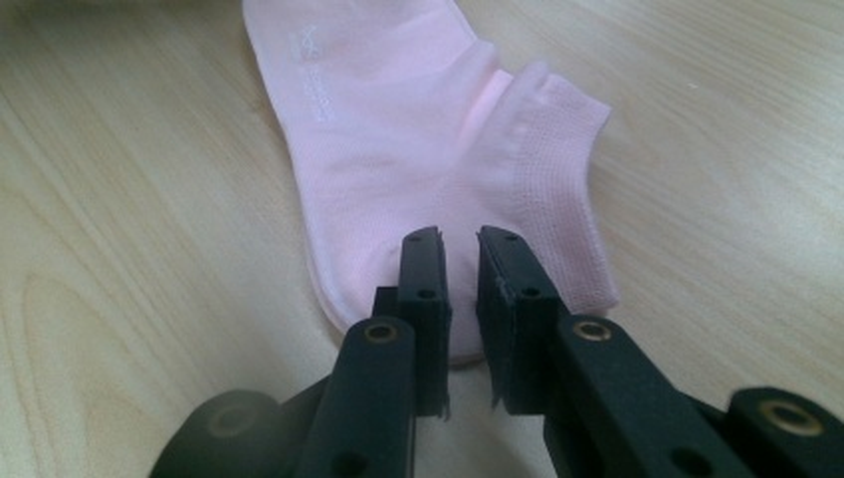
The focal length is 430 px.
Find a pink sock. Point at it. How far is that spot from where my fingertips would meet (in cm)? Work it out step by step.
Where the fingertips would meet: pixel (455, 272), depth ≈ 11.2 cm
Pink sock: pixel (434, 142), depth ≈ 13.4 cm
Ahead = object depth − fingertip depth = 13.4 − 11.2 = 2.2 cm
Right of the fingertips ≈ -0.4 cm
Down from the fingertips ≈ -3.9 cm
Straight-line distance = √(ahead² + right² + down²) = √(2.2² + (-0.4)² + (-3.9)²) = 4.5 cm
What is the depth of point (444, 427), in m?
0.098
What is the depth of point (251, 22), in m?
0.165
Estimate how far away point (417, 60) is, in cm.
16.3
